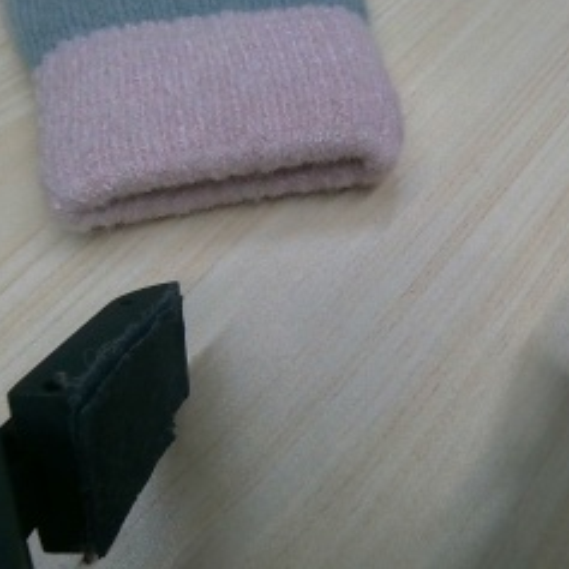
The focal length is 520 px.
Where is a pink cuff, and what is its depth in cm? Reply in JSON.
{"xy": [226, 106], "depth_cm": 11.3}
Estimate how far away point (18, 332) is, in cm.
10.9
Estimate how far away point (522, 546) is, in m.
0.09
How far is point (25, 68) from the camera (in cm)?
14.5
